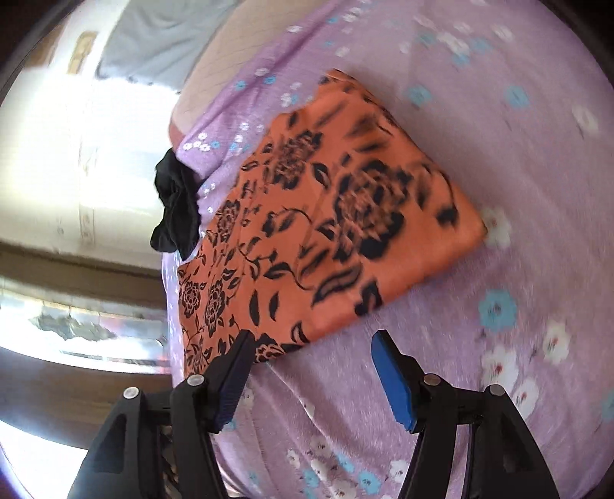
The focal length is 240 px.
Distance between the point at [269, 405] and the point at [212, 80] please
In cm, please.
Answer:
63.0
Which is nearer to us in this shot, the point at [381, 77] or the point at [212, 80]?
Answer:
point at [381, 77]
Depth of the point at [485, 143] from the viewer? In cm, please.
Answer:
10.4
